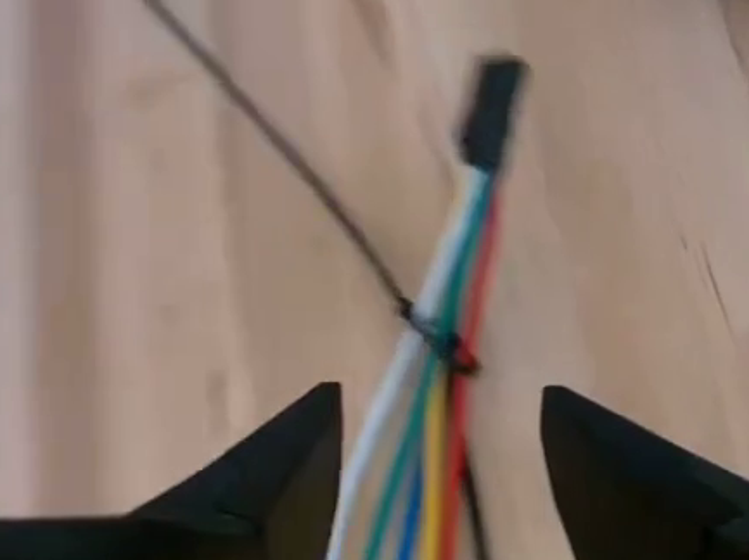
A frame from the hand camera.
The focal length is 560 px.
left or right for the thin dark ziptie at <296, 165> Left.
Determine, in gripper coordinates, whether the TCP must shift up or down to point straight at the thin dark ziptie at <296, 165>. Up.
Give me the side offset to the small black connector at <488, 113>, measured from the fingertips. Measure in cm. Right by 2.5 centimeters.
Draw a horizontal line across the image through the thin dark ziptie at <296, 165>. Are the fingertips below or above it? Below.
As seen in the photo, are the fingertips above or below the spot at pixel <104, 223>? Below.
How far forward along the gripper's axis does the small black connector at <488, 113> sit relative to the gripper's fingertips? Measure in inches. 5.8 inches.
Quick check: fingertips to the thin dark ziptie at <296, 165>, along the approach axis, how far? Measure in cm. 14.0 centimeters.
